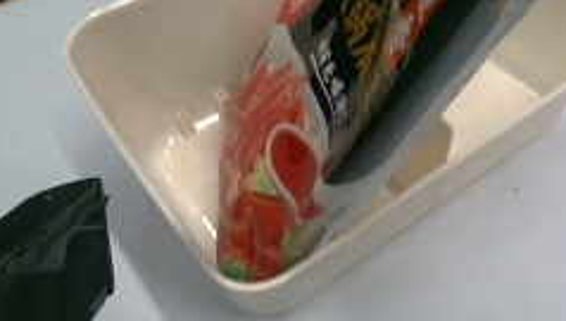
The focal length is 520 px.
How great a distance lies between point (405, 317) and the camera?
0.233 meters

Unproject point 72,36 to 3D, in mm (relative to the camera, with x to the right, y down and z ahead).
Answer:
(-91, -53, 227)

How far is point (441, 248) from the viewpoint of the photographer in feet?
0.823

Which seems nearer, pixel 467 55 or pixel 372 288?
pixel 467 55

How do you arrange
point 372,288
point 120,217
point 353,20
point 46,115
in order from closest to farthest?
point 353,20, point 372,288, point 120,217, point 46,115

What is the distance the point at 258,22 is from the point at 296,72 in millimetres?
92

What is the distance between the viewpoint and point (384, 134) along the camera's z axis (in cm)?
14.3

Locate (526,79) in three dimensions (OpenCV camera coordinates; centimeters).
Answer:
(14.6, -4.8, 30.3)

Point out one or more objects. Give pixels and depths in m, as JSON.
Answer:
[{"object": "snack packet", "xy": [372, 84], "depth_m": 0.149}, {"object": "tub", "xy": [160, 63], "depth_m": 0.269}]

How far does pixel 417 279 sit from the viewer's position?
9.56 inches

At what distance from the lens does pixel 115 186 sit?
11.54 inches

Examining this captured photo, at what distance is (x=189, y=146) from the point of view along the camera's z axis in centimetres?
30.0

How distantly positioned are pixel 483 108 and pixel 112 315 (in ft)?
0.755

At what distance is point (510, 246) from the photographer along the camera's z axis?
9.76 inches

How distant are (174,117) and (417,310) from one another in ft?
0.545

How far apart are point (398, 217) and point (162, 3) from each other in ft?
0.487

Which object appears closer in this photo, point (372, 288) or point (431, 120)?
point (431, 120)

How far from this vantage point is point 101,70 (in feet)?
0.796
